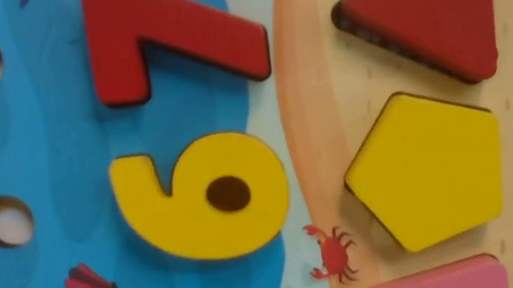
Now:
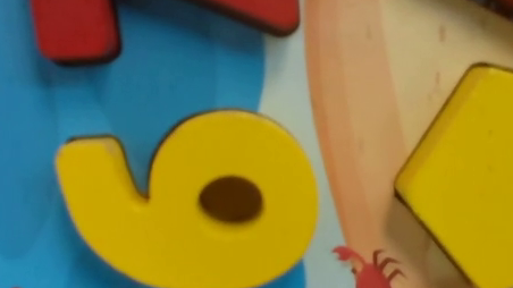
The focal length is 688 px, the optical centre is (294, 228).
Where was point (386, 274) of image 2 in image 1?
[342, 244]
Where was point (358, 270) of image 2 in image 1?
[322, 242]
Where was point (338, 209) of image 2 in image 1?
[305, 198]
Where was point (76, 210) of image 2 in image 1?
[123, 203]
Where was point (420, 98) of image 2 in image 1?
[357, 118]
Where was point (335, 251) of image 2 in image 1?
[304, 228]
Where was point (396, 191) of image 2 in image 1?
[345, 183]
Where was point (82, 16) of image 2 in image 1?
[125, 73]
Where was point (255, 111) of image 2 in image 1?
[243, 132]
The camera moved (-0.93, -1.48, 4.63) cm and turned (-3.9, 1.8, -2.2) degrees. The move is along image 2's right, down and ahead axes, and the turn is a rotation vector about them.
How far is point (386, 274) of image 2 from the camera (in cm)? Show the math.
Match in image 1: (342, 244)
Lens distortion: small
With the camera's turn undone = (342, 244) rotated by (3.9, -1.8, 2.2) degrees = (321, 199)
Shift in y = 199 − 274 = -75 px
Pixels from centre = 199 − 228 = -29 px
Depth = (focal length × move down − pixels from centre × move ahead) / shift = (688 × (-1.48) − (-29) × 4.63) / (-75) = (-1018.24 − (-134.27)) / (-75) = -883.97 / (-75) = 11.8 cm
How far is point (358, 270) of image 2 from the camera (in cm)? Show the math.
Match in image 1: (322, 242)
Lens distortion: small
With the camera's turn undone = (322, 242) rotated by (3.9, -1.8, 2.2) degrees = (301, 196)
Shift in y = 196 − 270 = -74 px
Pixels from centre = 196 − 228 = -32 px
Depth = (focal length × move down − pixels from centre × move ahead) / shift = (688 × (-1.48) − (-32) × 4.63) / (-74) = (-1018.24 − (-148.16)) / (-74) = -870.08 / (-74) = 11.8 cm
